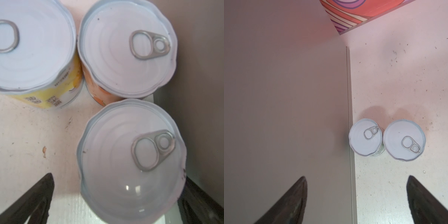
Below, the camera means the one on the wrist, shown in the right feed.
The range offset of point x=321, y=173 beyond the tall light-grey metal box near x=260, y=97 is 6.4 centimeters.
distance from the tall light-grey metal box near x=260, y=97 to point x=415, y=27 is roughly 41.4 centimeters
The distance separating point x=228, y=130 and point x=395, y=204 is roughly 29.9 centimeters.
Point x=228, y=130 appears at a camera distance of 11.9 centimeters.
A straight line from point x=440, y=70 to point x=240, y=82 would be 36.9 centimeters long.
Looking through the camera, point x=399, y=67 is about 32.4 centimeters away.
